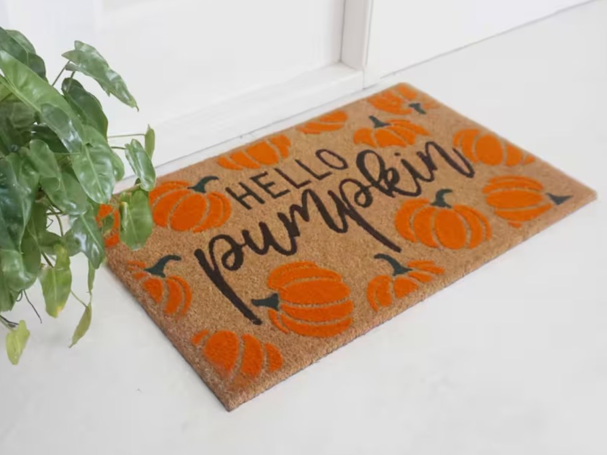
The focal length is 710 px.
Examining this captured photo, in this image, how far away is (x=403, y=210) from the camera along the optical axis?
1.54 metres

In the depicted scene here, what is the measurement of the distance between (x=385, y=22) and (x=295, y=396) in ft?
3.59

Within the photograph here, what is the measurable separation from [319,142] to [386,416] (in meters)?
0.76

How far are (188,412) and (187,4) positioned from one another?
35.5 inches

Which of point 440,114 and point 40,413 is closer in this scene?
point 40,413

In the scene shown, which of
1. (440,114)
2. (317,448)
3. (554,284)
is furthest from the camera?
(440,114)

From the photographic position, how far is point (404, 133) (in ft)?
5.77

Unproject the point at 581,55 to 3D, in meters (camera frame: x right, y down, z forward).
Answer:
(0.83, -0.52, 2.13)

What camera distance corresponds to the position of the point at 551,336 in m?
1.31

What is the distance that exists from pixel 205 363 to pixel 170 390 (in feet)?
0.24

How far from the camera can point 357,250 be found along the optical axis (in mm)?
1436

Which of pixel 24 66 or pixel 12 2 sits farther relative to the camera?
pixel 12 2

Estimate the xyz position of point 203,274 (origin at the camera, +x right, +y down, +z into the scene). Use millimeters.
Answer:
(-192, 91, 1374)

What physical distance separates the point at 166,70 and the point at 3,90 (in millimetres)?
764

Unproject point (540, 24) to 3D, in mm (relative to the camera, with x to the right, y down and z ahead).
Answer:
(767, -656, 2303)

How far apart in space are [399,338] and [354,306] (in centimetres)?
10

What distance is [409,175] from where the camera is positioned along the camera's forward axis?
163 cm

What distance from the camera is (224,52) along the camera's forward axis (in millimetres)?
1702

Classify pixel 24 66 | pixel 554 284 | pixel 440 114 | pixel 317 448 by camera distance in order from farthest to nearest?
pixel 440 114
pixel 554 284
pixel 317 448
pixel 24 66

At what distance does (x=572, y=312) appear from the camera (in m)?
1.36

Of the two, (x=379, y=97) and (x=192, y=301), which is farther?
(x=379, y=97)

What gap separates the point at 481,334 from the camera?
4.29 ft

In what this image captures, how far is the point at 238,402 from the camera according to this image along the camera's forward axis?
117cm
